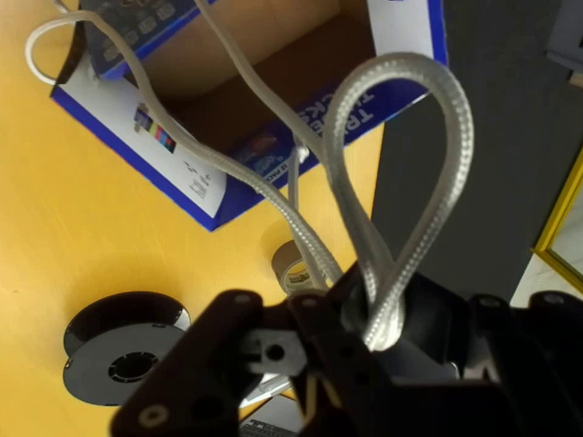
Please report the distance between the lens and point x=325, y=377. Around 3.8 inches
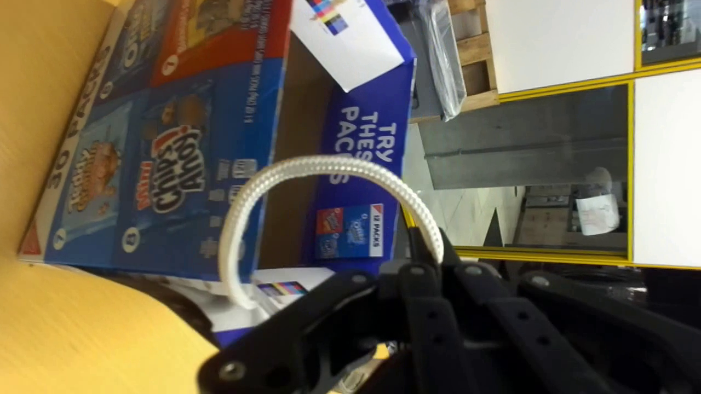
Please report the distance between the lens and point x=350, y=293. Around 4.5 inches
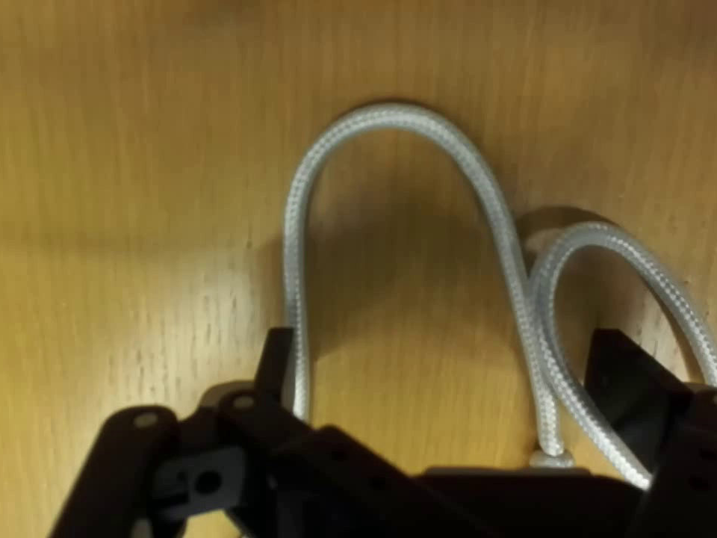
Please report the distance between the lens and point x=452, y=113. Around 6.0 inches
